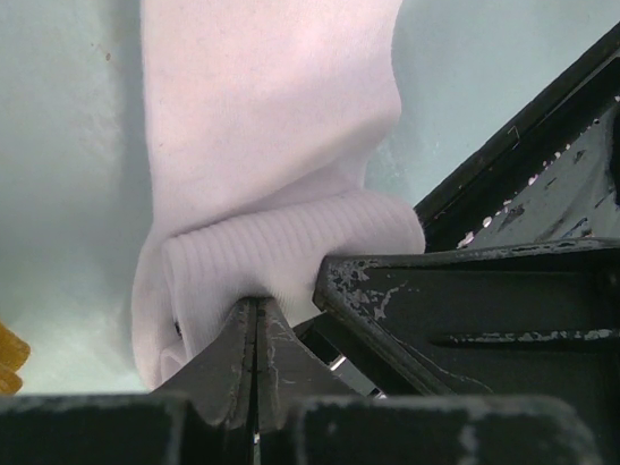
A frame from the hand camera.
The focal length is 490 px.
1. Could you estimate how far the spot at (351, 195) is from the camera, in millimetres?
158 millimetres
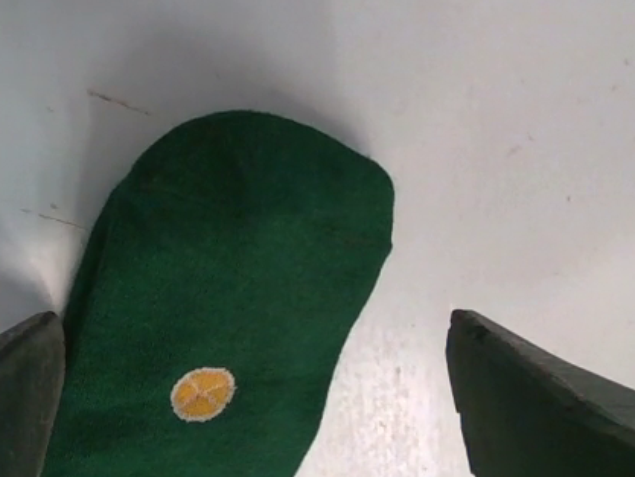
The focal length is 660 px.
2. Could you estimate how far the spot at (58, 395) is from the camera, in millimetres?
141 millimetres
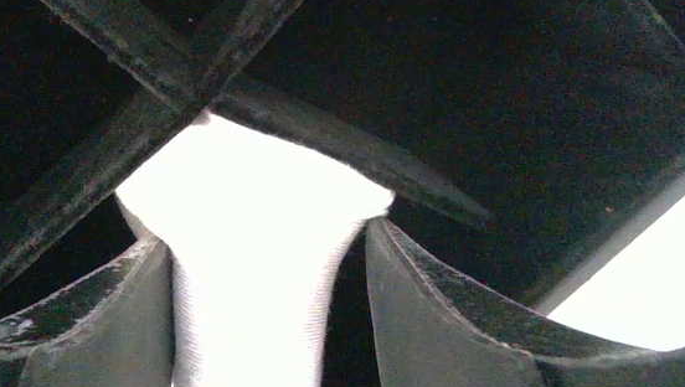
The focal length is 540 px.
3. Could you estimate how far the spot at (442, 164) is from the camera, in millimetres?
174 millimetres
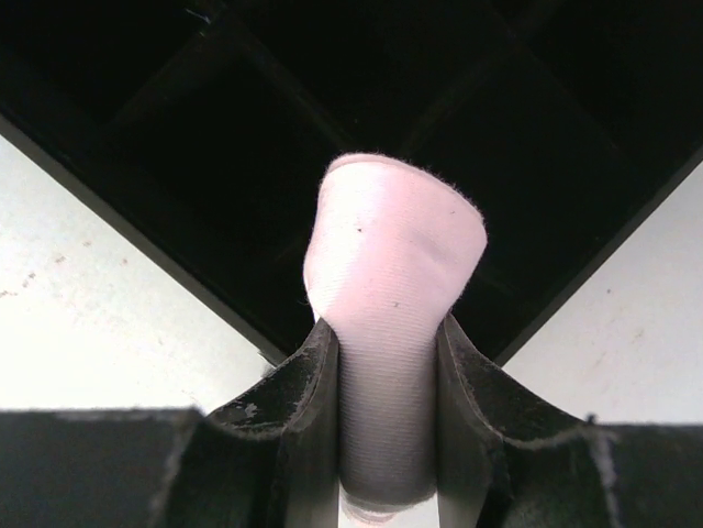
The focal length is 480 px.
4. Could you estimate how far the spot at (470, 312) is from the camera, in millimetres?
207 millimetres
